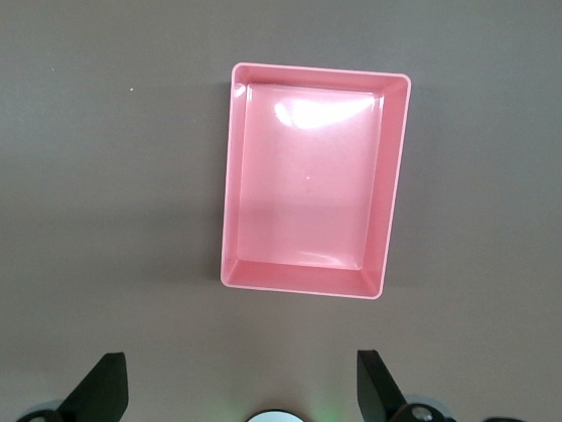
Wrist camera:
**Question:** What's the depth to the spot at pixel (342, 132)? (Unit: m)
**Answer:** 0.634 meters

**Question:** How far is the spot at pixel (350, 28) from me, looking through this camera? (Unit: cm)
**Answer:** 60.5 centimeters

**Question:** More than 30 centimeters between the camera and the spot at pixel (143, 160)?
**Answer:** yes

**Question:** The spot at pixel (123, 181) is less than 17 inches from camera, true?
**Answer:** no

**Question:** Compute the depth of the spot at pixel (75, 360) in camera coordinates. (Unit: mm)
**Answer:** 721 millimeters

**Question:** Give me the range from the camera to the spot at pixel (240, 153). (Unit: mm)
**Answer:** 624 millimeters

